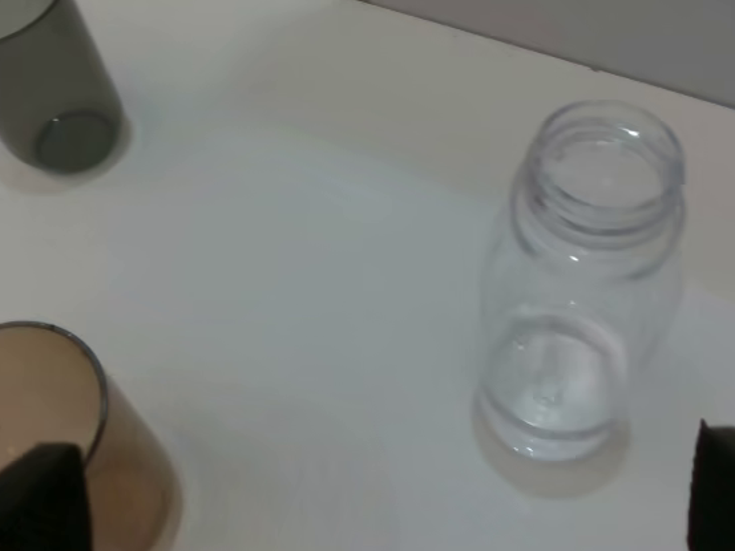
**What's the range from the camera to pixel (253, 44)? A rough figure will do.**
0.52 metres

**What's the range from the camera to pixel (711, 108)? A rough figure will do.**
0.48 metres

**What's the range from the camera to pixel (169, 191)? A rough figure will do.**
0.46 metres

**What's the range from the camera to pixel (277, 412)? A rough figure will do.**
0.38 metres

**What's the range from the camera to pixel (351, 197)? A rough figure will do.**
0.45 metres

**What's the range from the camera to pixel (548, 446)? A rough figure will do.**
0.37 metres

